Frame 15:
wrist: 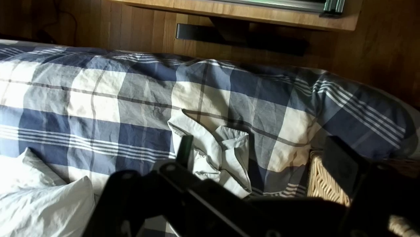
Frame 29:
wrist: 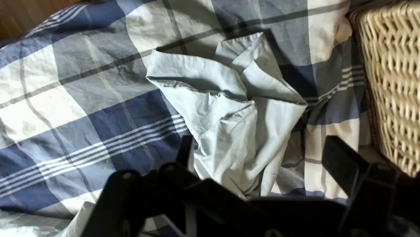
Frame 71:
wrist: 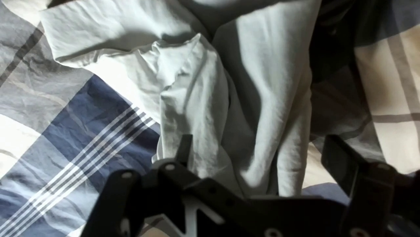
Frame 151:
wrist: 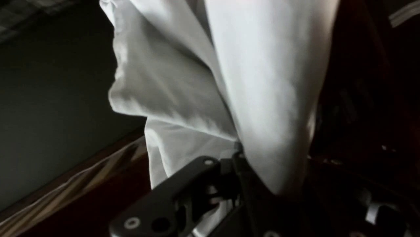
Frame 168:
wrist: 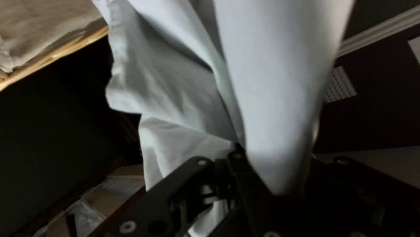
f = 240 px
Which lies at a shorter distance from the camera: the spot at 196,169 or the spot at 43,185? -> The spot at 196,169
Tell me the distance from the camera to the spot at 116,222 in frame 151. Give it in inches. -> Around 3.2in
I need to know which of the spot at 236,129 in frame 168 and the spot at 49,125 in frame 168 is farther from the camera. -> The spot at 49,125 in frame 168
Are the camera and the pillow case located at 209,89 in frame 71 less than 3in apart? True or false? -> False
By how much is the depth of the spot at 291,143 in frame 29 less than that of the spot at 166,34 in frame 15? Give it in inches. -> 37.8in
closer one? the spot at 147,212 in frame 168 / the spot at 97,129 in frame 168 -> The spot at 147,212 in frame 168
